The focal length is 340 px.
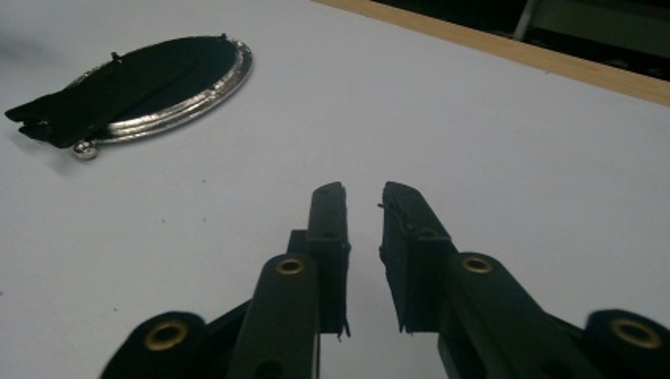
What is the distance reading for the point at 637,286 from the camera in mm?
180

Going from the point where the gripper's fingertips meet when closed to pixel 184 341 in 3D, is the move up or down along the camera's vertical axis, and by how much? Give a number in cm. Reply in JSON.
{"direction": "down", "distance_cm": 1.8}

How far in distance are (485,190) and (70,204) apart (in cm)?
25.6

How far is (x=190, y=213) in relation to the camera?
200mm

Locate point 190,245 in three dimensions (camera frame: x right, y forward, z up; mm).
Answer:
(-78, 186, -31)

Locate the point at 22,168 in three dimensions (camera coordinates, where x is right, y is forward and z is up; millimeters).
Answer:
(-202, 221, 14)

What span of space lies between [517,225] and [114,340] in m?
0.218

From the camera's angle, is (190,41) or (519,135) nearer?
(519,135)

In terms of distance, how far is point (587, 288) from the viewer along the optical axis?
17.8 centimetres

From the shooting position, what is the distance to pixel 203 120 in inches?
10.24

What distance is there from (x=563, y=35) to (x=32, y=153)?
5.694ft

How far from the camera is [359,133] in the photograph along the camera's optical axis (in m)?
0.255

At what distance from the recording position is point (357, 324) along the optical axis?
0.161 meters

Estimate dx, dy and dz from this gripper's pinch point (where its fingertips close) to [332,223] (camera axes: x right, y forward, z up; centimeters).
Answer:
(-0.9, -3.2, -0.1)

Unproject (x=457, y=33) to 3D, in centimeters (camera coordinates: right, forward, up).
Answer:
(14.7, 40.8, 18.5)

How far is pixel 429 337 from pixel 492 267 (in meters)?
0.104

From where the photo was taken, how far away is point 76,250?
0.595 feet

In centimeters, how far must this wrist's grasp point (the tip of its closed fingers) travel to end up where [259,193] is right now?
11.4

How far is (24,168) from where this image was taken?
0.221 metres

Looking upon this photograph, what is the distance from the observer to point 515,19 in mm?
1366

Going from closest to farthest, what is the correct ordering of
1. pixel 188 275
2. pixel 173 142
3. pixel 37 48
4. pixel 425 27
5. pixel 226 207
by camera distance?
pixel 188 275
pixel 226 207
pixel 173 142
pixel 37 48
pixel 425 27

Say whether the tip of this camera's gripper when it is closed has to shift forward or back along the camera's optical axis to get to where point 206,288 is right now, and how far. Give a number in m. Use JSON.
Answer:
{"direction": "forward", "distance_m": 0.057}

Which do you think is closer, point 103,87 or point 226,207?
point 226,207

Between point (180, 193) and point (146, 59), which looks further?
point (146, 59)

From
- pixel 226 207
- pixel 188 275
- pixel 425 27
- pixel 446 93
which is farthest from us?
pixel 425 27

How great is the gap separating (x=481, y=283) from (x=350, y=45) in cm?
33.0

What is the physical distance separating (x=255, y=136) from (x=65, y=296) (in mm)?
143
